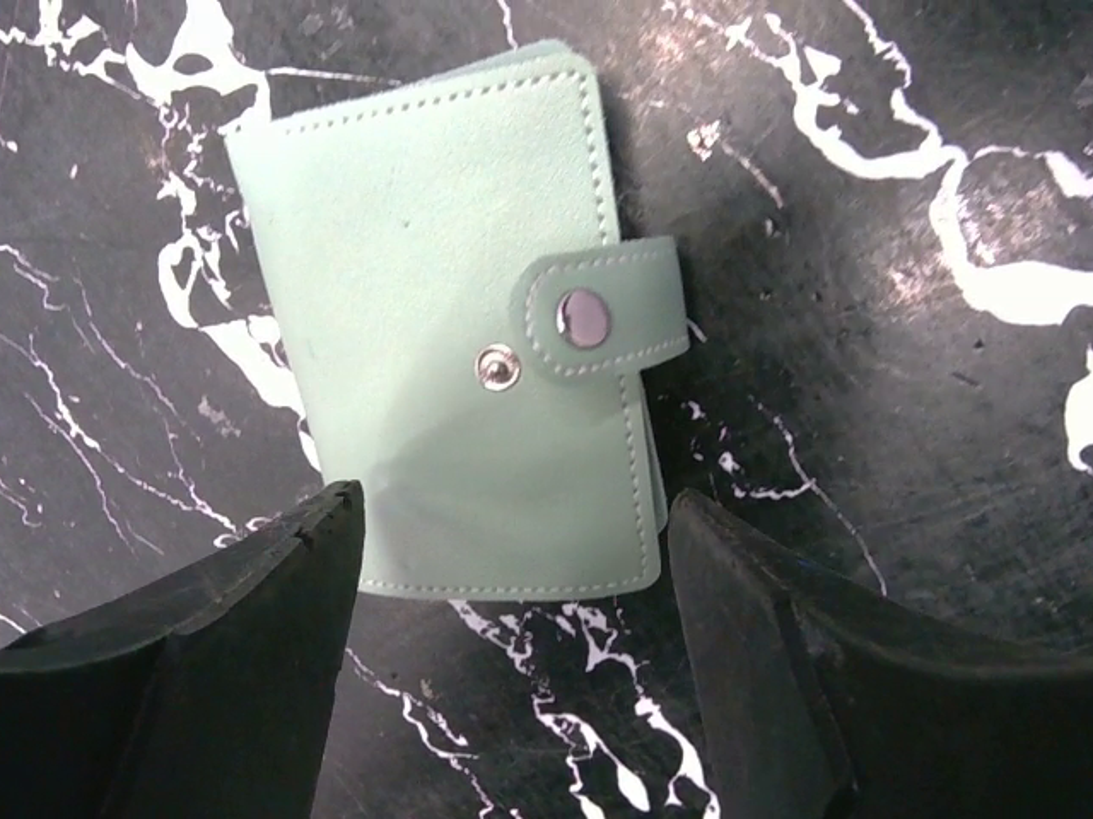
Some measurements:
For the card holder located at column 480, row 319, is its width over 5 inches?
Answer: No.
